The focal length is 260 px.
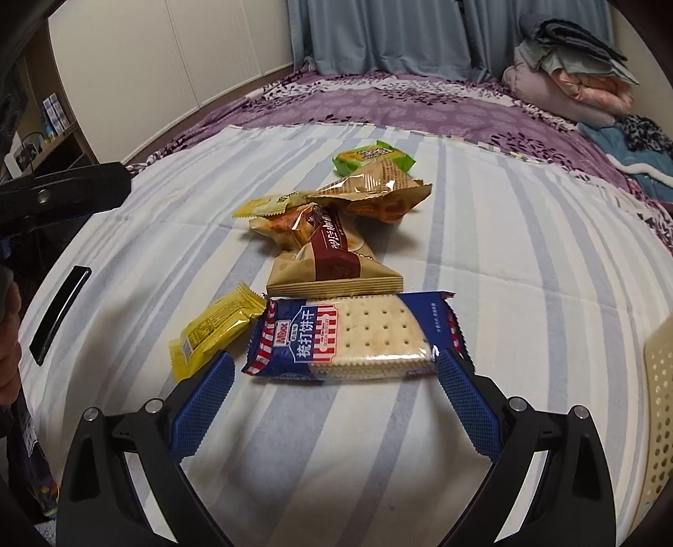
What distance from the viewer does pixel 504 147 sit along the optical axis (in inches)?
18.68

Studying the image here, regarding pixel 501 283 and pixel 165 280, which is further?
pixel 165 280

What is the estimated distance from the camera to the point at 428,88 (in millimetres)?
808

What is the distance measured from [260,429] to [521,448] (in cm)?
12.6

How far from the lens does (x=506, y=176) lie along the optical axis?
0.27 metres

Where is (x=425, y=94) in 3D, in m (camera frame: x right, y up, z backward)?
(0.330, 0.673, -0.740)

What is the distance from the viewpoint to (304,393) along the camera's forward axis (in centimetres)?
13.4

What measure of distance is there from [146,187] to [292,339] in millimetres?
495

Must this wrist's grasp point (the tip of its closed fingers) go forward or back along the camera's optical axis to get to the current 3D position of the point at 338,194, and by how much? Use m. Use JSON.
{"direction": "forward", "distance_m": 0.032}

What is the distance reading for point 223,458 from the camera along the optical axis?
110mm

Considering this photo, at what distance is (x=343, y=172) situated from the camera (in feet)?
0.90

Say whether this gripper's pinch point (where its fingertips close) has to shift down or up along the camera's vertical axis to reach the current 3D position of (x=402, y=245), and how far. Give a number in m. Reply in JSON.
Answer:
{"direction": "up", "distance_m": 0.061}

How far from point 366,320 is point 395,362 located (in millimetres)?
29

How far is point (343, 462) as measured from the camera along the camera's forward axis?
0.11 metres

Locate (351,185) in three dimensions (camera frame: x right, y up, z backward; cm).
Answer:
(1.0, 6.0, -16.2)

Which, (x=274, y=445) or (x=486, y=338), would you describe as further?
(x=486, y=338)

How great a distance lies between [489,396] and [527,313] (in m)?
0.11

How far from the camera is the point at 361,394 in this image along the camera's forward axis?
0.13m

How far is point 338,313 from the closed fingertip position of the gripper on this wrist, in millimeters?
23

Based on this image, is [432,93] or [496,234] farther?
[432,93]

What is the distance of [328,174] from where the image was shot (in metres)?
0.29

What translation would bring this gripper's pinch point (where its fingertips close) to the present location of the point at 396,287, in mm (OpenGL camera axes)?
(38, 30, -33)

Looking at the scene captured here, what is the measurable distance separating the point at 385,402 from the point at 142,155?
91.8 cm

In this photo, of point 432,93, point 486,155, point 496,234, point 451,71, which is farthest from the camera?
point 451,71

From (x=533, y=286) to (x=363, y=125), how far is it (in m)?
0.56

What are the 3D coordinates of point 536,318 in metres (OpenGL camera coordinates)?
(0.138, -0.028, -0.138)

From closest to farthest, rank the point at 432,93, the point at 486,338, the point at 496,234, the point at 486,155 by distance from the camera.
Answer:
the point at 486,338 → the point at 496,234 → the point at 486,155 → the point at 432,93
